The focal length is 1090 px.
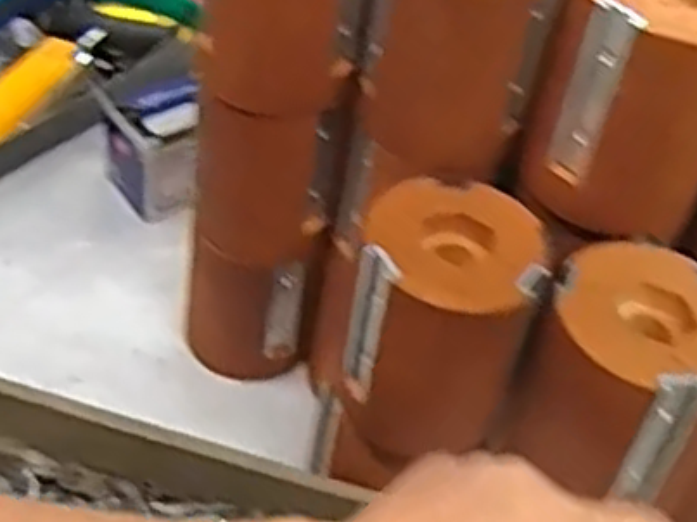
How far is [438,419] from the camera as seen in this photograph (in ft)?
1.607

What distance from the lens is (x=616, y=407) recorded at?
42.0 centimetres

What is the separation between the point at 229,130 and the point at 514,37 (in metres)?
0.150

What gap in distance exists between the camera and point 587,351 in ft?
1.398

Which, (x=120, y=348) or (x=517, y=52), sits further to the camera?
(x=120, y=348)

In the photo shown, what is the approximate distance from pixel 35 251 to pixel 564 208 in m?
0.381

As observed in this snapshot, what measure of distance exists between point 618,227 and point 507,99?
74mm

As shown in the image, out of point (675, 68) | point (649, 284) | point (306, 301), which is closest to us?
point (675, 68)

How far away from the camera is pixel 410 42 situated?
18.28 inches

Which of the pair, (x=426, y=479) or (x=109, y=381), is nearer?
(x=426, y=479)

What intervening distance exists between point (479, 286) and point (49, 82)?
1.394 feet

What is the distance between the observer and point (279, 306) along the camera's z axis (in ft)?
2.052

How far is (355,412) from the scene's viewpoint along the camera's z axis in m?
0.505

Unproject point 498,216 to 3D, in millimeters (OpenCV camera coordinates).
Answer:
(64, -19, 469)

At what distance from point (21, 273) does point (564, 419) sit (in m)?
0.397

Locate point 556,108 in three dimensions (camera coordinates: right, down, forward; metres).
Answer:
(0.088, -0.065, 0.461)

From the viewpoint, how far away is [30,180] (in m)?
0.751

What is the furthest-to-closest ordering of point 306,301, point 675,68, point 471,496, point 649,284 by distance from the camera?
1. point 306,301
2. point 649,284
3. point 675,68
4. point 471,496

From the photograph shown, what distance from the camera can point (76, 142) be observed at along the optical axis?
77.2cm

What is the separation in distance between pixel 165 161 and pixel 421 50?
284mm

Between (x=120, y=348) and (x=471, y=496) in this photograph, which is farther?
(x=120, y=348)

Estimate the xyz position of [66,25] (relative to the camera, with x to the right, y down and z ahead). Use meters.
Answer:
(-0.217, -0.181, 0.822)

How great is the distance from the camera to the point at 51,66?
0.749m
